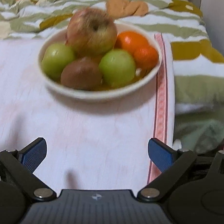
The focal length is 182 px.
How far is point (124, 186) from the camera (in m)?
0.176
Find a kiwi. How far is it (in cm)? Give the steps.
Pixel: (81, 76)
Opposite edges: (62, 71), (102, 75)
Span in the image = √((102 − 62)² + (75 − 71)²) = 40 px
True span ≈ 5.1 cm
Depth = focal length × true span / span in the image = 182 × 5.1 / 40 = 23.2 cm
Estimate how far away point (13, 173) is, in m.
0.069
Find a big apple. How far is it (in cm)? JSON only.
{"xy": [91, 31], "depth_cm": 22.6}
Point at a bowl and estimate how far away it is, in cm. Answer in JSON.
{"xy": [128, 89], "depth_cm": 22.0}
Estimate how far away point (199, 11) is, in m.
0.860
